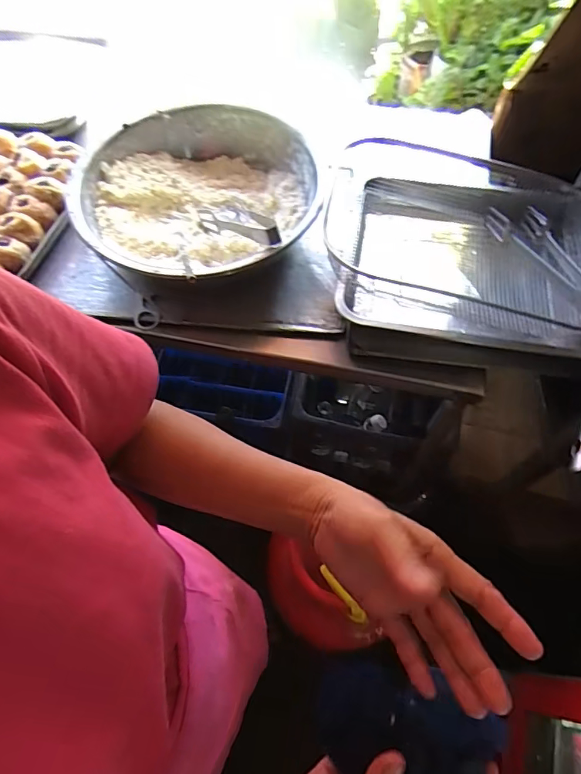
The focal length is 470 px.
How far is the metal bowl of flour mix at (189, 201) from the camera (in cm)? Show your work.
Edges: (66, 193), (323, 192)
Physical size ≈ 34.0 cm
Size in pixels = sqrt((323 - 66)^2 + (193 - 192)^2) = 257 px
Distance from the camera = focal length * physical size / size in pixels = 470 * 34.0 / 257 = 62.2 cm
